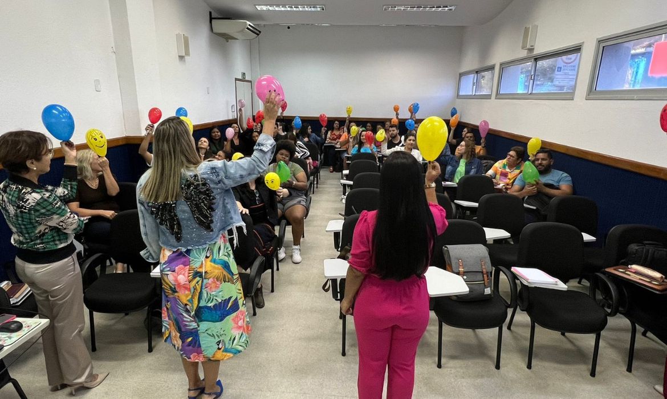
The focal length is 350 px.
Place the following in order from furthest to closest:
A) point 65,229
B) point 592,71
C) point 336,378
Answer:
1. point 592,71
2. point 336,378
3. point 65,229

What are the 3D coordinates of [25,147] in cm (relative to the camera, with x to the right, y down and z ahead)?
(-149, -25, 169)

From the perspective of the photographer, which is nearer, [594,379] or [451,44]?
[594,379]

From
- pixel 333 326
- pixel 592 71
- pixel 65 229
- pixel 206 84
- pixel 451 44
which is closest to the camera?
pixel 65 229

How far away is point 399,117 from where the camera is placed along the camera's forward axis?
1013 cm

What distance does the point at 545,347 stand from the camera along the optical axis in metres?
2.60

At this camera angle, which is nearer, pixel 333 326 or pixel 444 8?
pixel 333 326

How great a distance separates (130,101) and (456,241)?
4341 millimetres

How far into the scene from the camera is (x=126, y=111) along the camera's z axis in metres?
4.59

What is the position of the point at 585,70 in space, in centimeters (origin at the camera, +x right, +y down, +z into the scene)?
(292, -150, 404)

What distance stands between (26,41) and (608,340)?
217 inches

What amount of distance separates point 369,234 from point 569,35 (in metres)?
4.64

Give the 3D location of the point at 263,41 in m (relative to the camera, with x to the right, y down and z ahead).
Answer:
(-1.99, -4.45, 9.84)

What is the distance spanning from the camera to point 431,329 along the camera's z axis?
2.78 m

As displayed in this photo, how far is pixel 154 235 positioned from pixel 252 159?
61 centimetres

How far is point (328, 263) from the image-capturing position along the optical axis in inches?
91.4

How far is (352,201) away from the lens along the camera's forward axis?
338 cm

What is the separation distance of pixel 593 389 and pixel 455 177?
3.21m

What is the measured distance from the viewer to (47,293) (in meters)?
1.89

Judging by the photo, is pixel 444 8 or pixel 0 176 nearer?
pixel 0 176

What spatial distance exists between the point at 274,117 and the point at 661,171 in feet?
10.5

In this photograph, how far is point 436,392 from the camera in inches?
85.2

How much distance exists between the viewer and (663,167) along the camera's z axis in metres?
2.87
